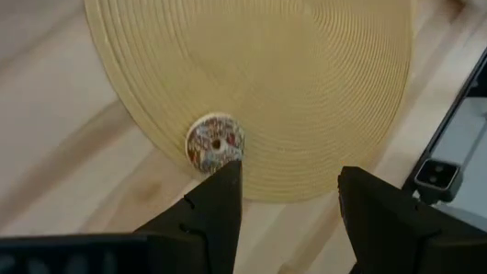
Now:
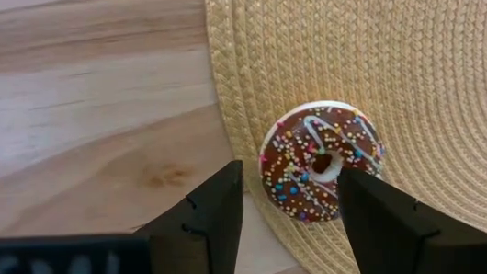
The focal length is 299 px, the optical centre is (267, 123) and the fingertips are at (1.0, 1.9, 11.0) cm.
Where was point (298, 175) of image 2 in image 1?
[207, 155]
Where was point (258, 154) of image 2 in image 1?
[186, 156]
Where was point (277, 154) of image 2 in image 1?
[193, 151]
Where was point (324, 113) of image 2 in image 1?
[203, 124]
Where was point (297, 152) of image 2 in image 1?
[200, 146]
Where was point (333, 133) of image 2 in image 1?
[211, 130]
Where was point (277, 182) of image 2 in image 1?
[200, 163]
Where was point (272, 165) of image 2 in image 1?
[194, 157]
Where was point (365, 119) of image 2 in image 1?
[222, 115]
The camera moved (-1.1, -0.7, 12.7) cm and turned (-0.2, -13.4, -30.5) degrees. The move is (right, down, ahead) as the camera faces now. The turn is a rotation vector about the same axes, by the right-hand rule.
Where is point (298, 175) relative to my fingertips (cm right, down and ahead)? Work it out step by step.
Same point in image 1: (207, 155)
Lens distortion: small
With the camera's turn undone = (207, 155) rotated by (0.2, 13.4, 30.5) degrees = (267, 137)
Shift in y = 137 − 175 = -38 px
Pixels from centre = 137 − 123 = 14 px
Depth = (focal length × move down − pixels from centre × move ahead) ÷ shift = (299 × (-0.7) − 14 × 12.7) ÷ (-38) = (-209.3 − 177.8) ÷ (-38) = -387.1 ÷ (-38) = 10.2 cm
Right of the camera = (x − centre x) × depth ÷ focal length = (298 − 267) × 10.2 ÷ 299 = 1.1 cm
Down from the camera = (y − centre y) × depth ÷ focal length = (175 − 123) × 10.2 ÷ 299 = 1.8 cm
From the fingertips = (right, down, depth) − fingertips = (1.1, 1.8, 10.2) − (1.0, 1.9, 11.0) = (0.1, -0.1, -0.8) cm
Between the fingers? yes
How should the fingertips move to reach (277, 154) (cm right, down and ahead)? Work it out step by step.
Same point in image 1: (193, 151)
Lens distortion: small
With the camera's turn undone = (193, 151) rotated by (0.2, 13.4, 30.5) degrees = (258, 127)
Shift in y = 127 − 154 = -27 px
Pixels from centre = 127 − 123 = 4 px
Depth = (focal length × move down − pixels from centre × move ahead) ÷ shift = (299 × (-0.7) − 4 × 12.7) ÷ (-27) = (-209.3 − 50.8) ÷ (-27) = -260.1 ÷ (-27) = 9.6 cm
Right of the camera = (x − centre x) × depth ÷ focal length = (277 − 267) × 9.6 ÷ 299 = 0.3 cm
Down from the camera = (y − centre y) × depth ÷ focal length = (154 − 123) × 9.6 ÷ 299 = 1.0 cm
From the fingertips = (right, down, depth) − fingertips = (0.3, 1.0, 9.6) − (1.0, 1.9, 11.0) = (-0.7, -0.9, -1.4) cm
Between the fingers? maybe
